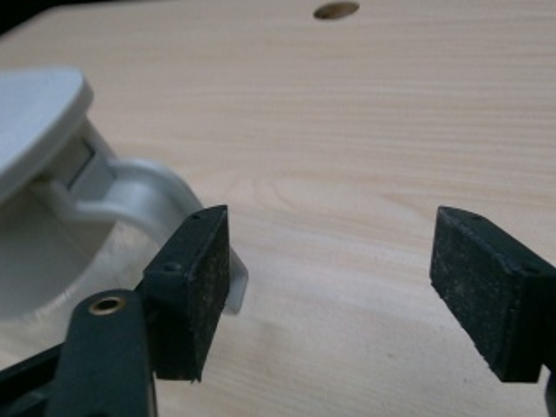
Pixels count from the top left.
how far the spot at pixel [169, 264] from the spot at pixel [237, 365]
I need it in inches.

4.4in

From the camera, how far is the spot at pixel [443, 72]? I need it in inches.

10.9in

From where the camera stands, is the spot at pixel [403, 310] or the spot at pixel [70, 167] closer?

the spot at pixel [70, 167]

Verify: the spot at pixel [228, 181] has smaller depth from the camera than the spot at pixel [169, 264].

no

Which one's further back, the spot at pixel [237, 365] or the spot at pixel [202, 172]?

the spot at pixel [202, 172]

